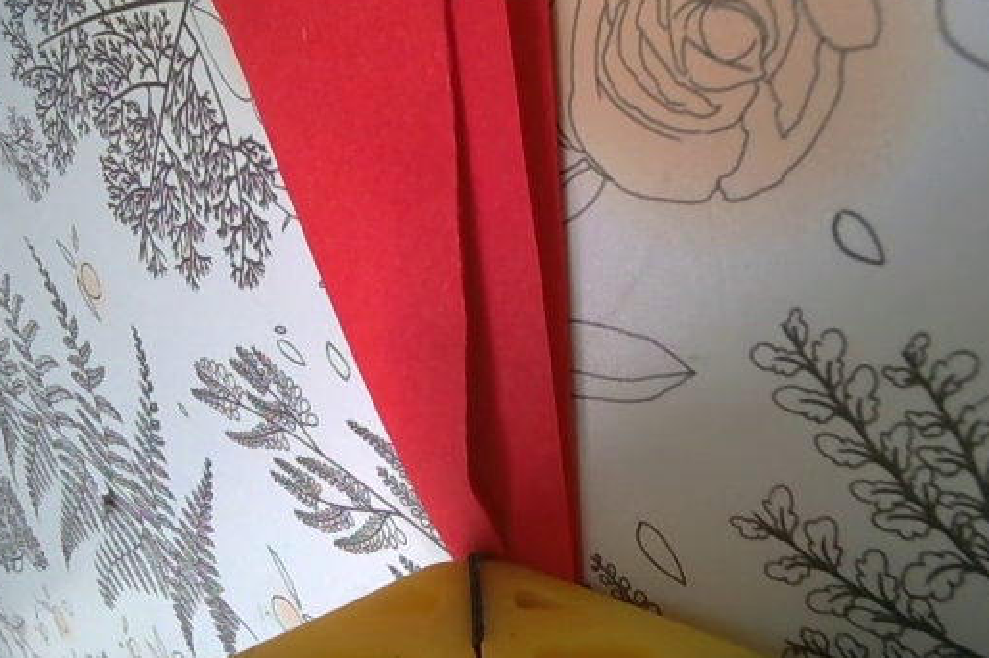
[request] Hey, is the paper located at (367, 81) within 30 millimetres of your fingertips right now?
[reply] No
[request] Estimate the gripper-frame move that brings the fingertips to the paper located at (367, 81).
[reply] Left by 12 millimetres, up by 60 millimetres, forward by 13 millimetres
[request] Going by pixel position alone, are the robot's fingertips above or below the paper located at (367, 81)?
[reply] Below
